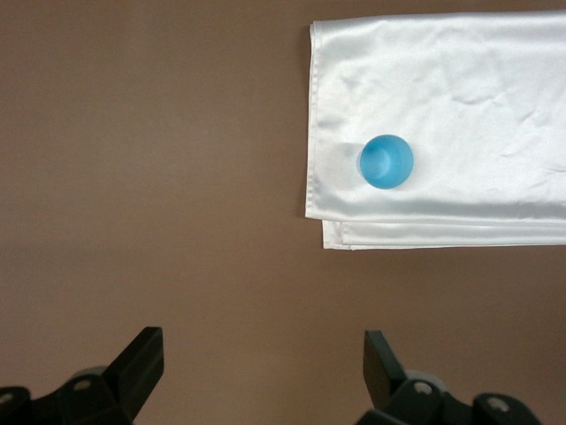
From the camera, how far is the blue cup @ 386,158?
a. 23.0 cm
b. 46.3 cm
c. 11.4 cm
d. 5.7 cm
b. 46.3 cm
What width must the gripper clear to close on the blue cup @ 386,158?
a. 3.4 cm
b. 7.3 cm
b. 7.3 cm
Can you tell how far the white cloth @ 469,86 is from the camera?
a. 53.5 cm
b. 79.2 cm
a. 53.5 cm
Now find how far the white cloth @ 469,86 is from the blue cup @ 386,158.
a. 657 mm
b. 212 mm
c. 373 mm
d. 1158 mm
b. 212 mm
